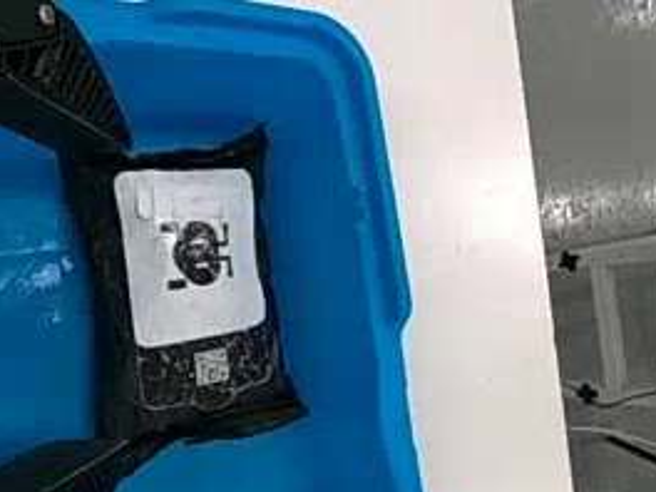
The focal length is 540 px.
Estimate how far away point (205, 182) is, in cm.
21.5
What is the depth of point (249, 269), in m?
0.226
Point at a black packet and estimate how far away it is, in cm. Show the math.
Pixel: (197, 383)
Edges: (164, 156), (204, 441)
Apparent size = √((204 - 164)² + (441 - 156)²) = 288 px
Real size ≈ 11.5 cm
Distance from the camera = focal length · real size / apparent size = 540 · 11.5 / 288 = 21.6 cm
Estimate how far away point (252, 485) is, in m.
0.253
